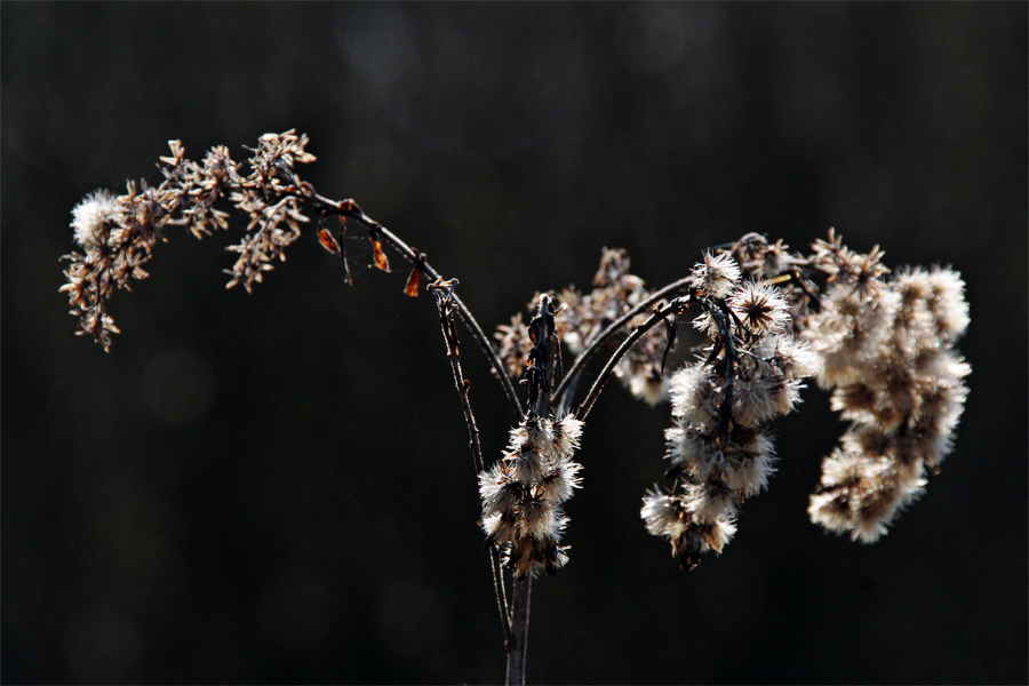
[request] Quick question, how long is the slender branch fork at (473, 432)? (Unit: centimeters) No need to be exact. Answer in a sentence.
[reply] The overall length of the slender branch fork at (473, 432) works out to 7cm.
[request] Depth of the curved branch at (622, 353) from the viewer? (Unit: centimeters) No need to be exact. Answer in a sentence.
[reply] In camera coordinates, the curved branch at (622, 353) has a depth of 14cm.
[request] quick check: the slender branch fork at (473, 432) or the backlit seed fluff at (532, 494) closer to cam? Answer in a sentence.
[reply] Comparing the slender branch fork at (473, 432) and the backlit seed fluff at (532, 494), the smaller distance from the camera belongs to the backlit seed fluff.
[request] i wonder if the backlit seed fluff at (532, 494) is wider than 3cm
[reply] No.
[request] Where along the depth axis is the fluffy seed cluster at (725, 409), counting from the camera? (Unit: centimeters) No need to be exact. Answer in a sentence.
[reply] The distance from the camera to the fluffy seed cluster at (725, 409) is 12cm.
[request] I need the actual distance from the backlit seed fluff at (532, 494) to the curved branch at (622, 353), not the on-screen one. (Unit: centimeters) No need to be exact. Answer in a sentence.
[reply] From the backlit seed fluff at (532, 494) to the curved branch at (622, 353) it is 3cm.
